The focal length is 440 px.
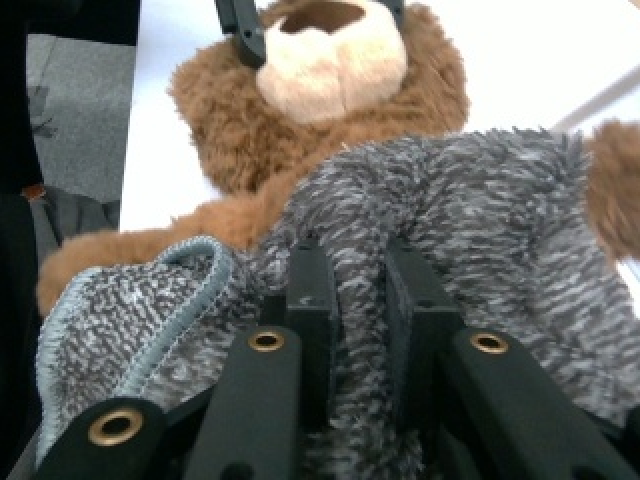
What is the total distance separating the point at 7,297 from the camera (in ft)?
0.94

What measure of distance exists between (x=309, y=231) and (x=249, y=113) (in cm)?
9.2

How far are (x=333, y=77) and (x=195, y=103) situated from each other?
0.07 metres

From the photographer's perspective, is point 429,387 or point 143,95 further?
point 143,95

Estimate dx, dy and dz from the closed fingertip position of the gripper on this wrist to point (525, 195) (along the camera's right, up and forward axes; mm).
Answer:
(47, 18, 1)

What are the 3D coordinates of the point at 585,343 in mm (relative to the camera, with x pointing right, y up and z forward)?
(55, -22, 92)

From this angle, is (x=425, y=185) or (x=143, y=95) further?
(x=143, y=95)

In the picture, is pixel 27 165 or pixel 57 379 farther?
pixel 27 165

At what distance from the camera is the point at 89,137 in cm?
122.3

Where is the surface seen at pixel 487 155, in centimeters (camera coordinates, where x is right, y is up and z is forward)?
(4.8, 2.4, 12.5)

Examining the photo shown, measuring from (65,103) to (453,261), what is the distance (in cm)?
150.2

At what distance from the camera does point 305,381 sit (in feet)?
0.24

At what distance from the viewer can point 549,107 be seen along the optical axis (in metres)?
0.35

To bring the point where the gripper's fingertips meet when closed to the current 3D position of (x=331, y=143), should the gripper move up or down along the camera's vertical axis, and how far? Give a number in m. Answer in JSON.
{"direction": "up", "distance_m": 0.045}

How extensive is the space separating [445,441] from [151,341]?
5.6 centimetres

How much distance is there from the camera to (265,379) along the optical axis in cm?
6.0

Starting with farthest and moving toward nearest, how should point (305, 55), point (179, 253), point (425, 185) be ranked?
point (305, 55) > point (425, 185) > point (179, 253)

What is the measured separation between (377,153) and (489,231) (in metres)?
0.04

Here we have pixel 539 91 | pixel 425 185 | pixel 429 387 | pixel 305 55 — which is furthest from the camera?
pixel 539 91

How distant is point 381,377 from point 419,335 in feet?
0.05

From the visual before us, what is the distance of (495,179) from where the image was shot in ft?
0.39

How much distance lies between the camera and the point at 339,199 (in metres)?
0.11

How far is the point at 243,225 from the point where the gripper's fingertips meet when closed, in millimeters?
68

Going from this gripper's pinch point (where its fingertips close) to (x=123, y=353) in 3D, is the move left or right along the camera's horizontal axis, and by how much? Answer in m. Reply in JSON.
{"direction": "left", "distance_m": 0.043}

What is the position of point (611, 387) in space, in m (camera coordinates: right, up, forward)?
(0.055, -0.028, 0.084)

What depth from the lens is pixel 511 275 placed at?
0.10 m

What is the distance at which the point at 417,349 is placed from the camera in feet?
0.24
